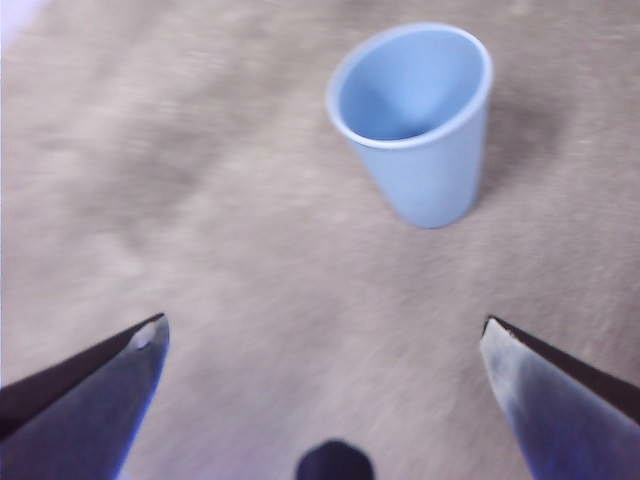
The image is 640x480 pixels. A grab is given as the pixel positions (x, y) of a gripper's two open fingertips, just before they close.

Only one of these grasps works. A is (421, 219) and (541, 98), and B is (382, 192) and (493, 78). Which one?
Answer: B

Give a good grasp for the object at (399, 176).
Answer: [[340, 144], [499, 95]]

